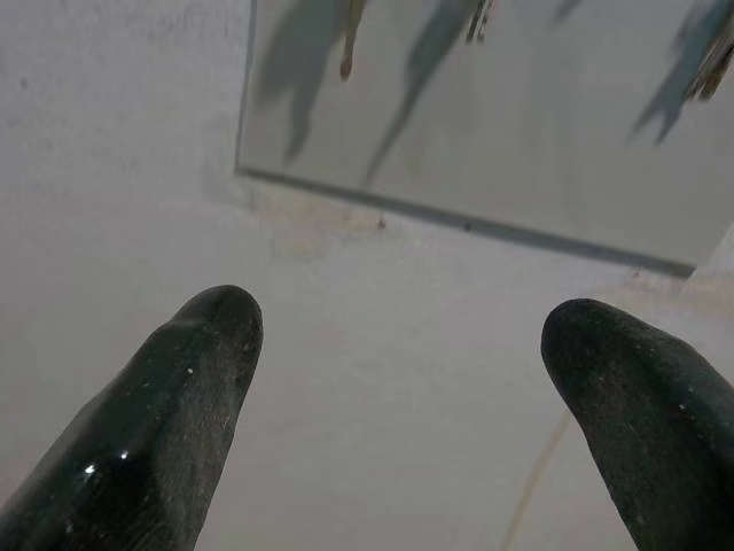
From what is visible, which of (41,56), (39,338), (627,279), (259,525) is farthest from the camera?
(259,525)

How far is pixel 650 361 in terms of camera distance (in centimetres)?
7.3

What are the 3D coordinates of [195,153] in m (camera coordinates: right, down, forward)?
(-0.106, -0.073, 0.284)

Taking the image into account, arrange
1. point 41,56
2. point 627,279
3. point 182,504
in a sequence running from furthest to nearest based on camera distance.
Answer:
point 627,279, point 41,56, point 182,504

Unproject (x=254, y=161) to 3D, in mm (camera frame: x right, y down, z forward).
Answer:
(-71, -68, 285)

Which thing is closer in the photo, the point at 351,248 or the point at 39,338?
the point at 351,248

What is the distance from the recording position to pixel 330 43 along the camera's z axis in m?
0.25

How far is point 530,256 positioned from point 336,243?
0.422 ft

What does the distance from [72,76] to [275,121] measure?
116mm

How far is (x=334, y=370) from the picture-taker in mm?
365

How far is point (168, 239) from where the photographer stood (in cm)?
31.3

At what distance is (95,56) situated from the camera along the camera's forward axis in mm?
260

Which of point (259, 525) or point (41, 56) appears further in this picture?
point (259, 525)

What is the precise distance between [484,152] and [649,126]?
93mm

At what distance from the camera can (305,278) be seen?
32.5 cm

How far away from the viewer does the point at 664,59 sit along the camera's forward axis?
24.7 cm

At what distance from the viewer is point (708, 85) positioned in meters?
0.25

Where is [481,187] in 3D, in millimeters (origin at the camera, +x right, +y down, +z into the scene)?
(68, -52, 287)

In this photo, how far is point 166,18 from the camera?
25.0 cm

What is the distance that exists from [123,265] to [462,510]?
0.37m

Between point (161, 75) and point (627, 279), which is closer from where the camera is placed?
point (161, 75)

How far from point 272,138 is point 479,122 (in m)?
0.12

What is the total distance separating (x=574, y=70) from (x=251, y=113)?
0.590 ft
